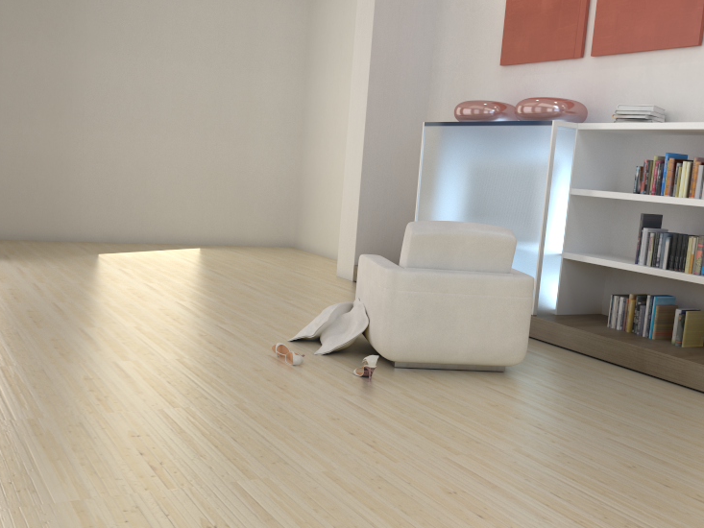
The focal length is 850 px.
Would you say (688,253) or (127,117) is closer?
(688,253)

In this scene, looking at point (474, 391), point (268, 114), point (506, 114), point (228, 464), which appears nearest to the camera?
point (228, 464)

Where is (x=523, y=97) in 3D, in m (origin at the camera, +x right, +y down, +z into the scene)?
(1.47, -1.42, 7.32)

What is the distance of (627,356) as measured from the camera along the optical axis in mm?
5332

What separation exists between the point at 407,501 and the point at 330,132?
7.97 meters

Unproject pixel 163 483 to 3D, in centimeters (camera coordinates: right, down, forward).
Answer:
(-64, 75, 290)

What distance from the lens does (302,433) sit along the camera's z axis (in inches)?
140

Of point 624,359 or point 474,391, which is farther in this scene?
point 624,359

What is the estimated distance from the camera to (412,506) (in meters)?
2.87

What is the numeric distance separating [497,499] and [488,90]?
17.7ft

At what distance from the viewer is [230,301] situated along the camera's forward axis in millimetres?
6699

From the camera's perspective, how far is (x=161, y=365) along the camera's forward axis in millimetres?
4525

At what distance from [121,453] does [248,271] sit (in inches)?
217

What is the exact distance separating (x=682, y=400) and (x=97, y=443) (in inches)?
122

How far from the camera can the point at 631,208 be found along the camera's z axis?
6250 mm

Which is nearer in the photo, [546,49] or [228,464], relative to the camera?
[228,464]

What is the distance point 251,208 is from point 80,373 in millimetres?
6959

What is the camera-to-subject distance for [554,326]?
592 centimetres

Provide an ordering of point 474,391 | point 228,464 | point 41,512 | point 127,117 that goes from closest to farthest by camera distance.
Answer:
point 41,512 → point 228,464 → point 474,391 → point 127,117

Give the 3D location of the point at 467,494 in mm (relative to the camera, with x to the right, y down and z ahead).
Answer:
(411, 823, 3011)

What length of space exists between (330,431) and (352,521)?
923 millimetres

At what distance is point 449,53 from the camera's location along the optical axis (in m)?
8.29

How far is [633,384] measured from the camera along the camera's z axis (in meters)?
4.93
